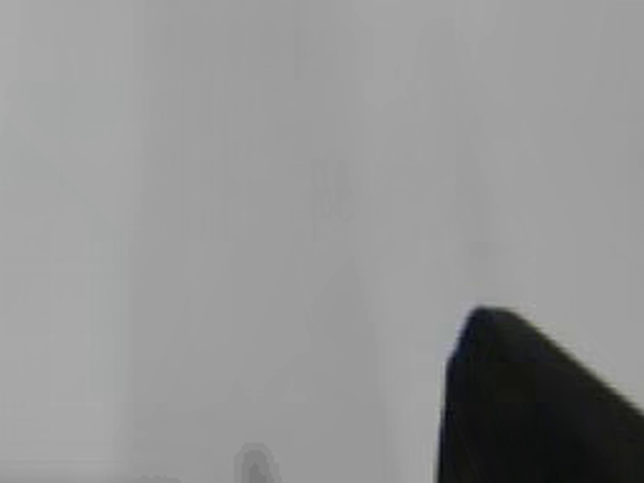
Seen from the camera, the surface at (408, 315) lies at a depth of 309 millimeters.
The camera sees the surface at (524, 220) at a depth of 327 millimeters.
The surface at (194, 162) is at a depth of 325 millimeters.
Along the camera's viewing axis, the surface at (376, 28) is 356 millimeters out.
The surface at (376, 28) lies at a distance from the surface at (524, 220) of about 71 millimeters.
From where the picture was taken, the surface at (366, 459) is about 289 millimeters away.
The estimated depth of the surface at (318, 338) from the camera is 303 millimeters.
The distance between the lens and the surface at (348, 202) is 324 millimeters.
